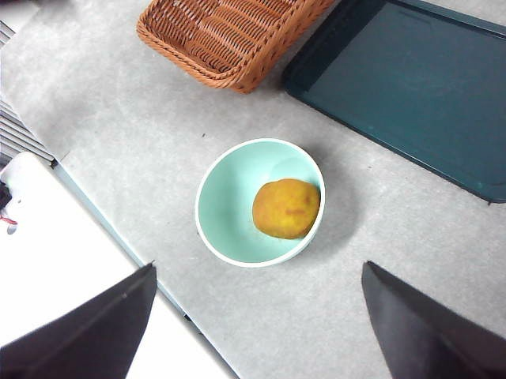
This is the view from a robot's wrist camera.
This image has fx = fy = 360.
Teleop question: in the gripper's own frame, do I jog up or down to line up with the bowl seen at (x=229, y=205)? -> In the gripper's frame, pointing straight at the bowl seen at (x=229, y=205) requires the gripper to move down.
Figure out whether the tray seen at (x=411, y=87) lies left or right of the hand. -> The answer is right.
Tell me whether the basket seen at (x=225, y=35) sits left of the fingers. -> yes
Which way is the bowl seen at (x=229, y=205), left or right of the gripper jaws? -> From what I can see, left.
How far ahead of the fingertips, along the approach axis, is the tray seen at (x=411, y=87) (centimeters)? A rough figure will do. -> 27 centimeters.
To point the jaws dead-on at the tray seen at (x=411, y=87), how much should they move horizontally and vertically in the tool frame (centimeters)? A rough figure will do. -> To line the gripper up with the tray seen at (x=411, y=87) in its own frame, it should move 15 centimeters to the right and 4 centimeters up.
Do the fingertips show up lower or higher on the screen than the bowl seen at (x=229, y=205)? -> In the camera image, the fingertips appear lower than the bowl seen at (x=229, y=205).
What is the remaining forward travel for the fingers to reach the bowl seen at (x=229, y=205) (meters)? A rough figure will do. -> The bowl seen at (x=229, y=205) is 0.22 meters ahead.
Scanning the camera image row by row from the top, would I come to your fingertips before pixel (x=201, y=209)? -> No.
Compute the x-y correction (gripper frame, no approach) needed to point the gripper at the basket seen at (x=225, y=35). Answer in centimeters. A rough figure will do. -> Move 4 centimeters to the left and 9 centimeters up.
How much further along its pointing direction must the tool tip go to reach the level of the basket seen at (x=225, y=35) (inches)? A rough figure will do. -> It's 16 inches.
